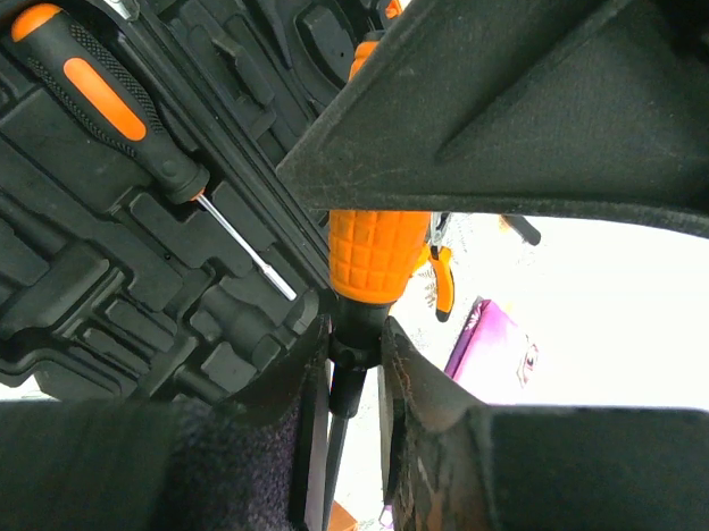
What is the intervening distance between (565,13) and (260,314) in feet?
0.850

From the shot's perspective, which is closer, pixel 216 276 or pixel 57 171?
pixel 57 171

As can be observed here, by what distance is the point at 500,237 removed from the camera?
54.7 centimetres

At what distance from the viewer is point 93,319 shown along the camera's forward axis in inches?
8.66

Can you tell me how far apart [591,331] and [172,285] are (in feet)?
2.060

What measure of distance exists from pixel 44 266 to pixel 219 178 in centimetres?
9.3

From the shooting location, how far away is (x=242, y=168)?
0.246m

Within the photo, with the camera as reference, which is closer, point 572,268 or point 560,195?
point 560,195

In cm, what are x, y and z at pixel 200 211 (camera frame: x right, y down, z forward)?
(-8.4, -2.9, 24.2)

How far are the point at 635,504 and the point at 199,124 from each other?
0.236 m

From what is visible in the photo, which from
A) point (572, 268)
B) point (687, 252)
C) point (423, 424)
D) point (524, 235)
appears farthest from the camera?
point (572, 268)

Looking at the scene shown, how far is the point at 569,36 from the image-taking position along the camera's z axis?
0.245 ft

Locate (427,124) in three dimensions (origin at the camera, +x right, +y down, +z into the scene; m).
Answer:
(0.015, -0.029, 0.090)

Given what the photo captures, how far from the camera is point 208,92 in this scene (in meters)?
0.228

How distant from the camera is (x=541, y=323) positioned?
0.708 m

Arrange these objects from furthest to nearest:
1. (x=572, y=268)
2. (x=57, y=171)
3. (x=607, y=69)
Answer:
1. (x=572, y=268)
2. (x=57, y=171)
3. (x=607, y=69)

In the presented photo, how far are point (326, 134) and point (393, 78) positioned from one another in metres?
0.018

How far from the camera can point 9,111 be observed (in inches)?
7.16

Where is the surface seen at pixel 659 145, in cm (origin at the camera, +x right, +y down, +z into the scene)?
(5.6, -2.2, 8.0)

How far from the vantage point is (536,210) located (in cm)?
8.7

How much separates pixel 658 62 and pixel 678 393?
650mm

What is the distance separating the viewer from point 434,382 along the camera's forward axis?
87mm

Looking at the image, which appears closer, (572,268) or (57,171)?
(57,171)
